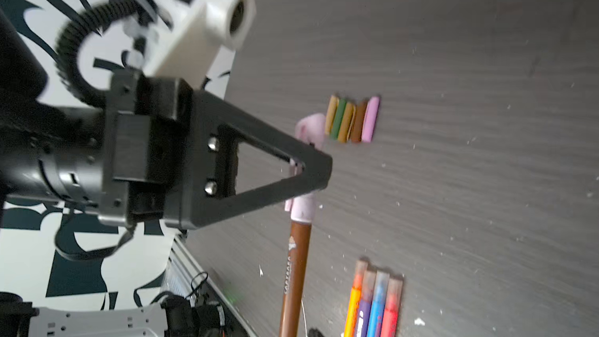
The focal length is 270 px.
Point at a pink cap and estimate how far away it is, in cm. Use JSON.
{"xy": [373, 106], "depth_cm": 37.8}
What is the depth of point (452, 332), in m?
0.286
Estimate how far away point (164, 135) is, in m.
0.125
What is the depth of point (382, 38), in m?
0.394
